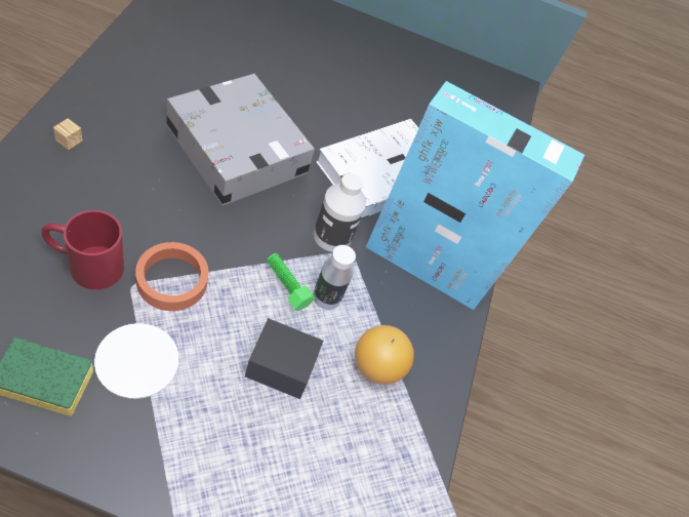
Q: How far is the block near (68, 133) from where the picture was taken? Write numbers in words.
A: One hundred centimetres.
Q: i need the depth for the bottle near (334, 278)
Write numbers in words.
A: Ninety centimetres.
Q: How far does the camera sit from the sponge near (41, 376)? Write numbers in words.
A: Seventy-nine centimetres.
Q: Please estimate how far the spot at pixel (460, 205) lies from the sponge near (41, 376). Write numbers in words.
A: Fifty-six centimetres.
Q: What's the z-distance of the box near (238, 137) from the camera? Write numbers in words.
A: One hundred three centimetres.
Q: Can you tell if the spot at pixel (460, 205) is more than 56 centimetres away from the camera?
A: Yes.
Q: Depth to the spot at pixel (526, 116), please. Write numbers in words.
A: One hundred thirty-one centimetres.
